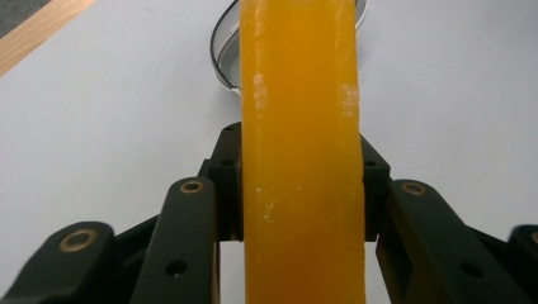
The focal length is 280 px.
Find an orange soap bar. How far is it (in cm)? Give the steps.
Location: (303, 191)
Endpoints: (242, 153), (359, 150)
Size in pixels = √((359 - 242)² + (153 - 150)²) = 117 px
Real size ≈ 3.3 cm
Depth = focal length × real size / size in pixels = 280 × 3.3 / 117 = 7.9 cm
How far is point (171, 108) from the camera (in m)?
0.243
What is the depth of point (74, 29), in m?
0.272
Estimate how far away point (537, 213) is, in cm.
20.7
